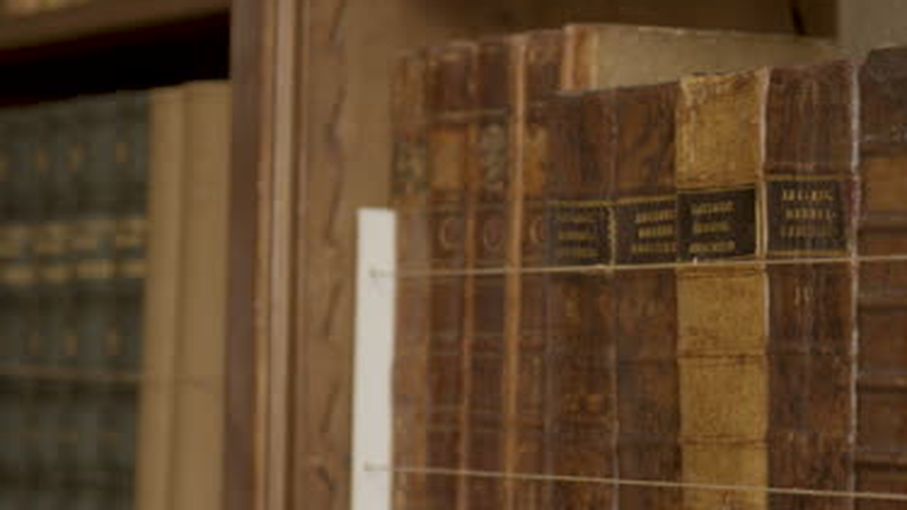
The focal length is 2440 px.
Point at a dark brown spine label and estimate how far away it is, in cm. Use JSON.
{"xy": [806, 213], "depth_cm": 94.8}
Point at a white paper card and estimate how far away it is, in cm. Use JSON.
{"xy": [373, 373], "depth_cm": 109.1}
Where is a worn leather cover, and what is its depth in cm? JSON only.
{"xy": [903, 310], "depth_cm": 92.1}
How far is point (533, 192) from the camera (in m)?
1.05
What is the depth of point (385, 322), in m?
1.09
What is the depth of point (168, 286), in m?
1.19
